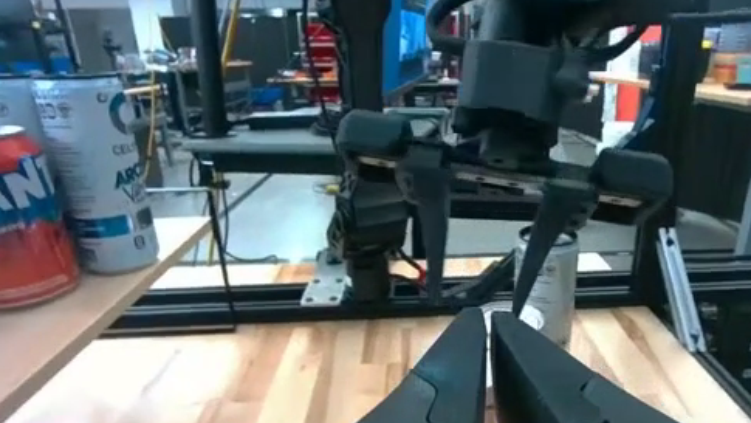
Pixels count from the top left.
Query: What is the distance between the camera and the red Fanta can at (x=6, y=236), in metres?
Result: Estimated at 0.336 m.
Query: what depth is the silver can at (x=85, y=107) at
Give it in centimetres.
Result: Looks like 36.5 cm.
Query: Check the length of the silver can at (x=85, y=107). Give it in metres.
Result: Roughly 0.152 m.
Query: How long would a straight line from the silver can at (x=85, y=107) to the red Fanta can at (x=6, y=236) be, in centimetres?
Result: 10.4 cm or so.
